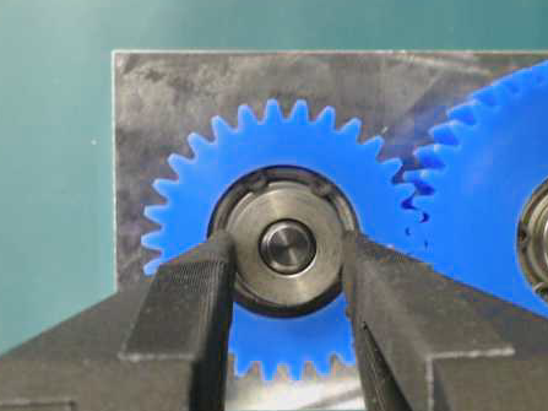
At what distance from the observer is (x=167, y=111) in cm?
21.4

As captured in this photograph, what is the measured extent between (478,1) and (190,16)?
86 mm

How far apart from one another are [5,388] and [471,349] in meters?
0.053

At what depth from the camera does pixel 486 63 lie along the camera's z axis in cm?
21.9

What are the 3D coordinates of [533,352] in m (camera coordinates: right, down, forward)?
(0.030, 0.017, 0.092)

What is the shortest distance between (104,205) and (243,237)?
79 mm

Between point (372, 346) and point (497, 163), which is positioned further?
point (497, 163)

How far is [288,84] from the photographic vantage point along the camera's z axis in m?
0.215

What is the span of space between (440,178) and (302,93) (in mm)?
53

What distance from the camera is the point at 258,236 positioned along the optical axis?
0.171 meters

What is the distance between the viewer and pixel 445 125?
0.182m

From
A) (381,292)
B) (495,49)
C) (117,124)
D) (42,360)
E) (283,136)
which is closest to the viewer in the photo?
(42,360)

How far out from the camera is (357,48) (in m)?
0.241

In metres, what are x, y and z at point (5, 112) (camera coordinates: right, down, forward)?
(-0.079, -0.028, 0.234)

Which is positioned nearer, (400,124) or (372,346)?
(372,346)

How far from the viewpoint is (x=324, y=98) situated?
0.709 ft

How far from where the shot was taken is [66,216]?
236 millimetres
